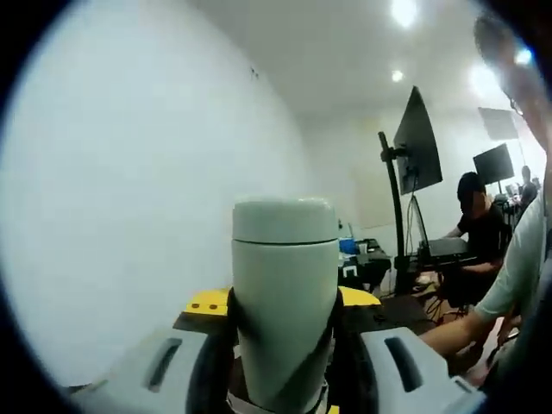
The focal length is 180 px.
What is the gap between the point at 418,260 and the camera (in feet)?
1.958

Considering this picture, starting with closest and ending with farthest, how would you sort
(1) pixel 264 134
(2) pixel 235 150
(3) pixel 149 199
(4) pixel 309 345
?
(4) pixel 309 345 < (3) pixel 149 199 < (2) pixel 235 150 < (1) pixel 264 134

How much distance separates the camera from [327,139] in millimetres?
2215

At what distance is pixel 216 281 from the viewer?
0.591 meters

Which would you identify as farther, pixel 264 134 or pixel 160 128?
pixel 264 134

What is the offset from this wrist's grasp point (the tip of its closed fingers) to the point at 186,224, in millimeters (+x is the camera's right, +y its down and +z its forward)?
(-290, 4, 399)

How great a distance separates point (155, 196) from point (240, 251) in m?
0.481

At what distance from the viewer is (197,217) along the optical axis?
0.573m

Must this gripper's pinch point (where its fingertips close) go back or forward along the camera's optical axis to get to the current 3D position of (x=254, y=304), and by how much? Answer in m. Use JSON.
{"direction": "back", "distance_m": 0.047}

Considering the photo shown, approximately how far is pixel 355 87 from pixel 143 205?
2159 mm

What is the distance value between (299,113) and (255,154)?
1.409 meters

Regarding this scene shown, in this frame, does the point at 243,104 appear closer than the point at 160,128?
No

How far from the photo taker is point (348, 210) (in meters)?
2.145

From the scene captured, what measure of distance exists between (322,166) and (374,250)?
1323 mm

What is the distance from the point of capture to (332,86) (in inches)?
62.10

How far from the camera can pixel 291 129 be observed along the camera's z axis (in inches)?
72.01

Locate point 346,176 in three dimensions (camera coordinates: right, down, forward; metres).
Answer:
(0.838, -0.387, 2.148)

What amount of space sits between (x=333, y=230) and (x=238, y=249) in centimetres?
4.6

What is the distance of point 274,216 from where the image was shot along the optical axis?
0.075m

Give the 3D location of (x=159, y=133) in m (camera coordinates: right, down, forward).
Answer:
(-0.375, -0.233, 0.448)

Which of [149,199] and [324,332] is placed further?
[149,199]

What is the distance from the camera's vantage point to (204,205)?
2.008 ft

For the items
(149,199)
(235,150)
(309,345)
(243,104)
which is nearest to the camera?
(309,345)

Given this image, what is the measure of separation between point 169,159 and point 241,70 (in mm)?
940

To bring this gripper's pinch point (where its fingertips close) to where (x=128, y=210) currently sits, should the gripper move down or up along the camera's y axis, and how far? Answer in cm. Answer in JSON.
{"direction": "up", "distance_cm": 4.4}

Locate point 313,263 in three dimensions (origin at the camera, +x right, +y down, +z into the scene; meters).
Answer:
(0.015, 0.025, 0.077)

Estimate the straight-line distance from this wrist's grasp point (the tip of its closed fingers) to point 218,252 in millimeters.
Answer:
570
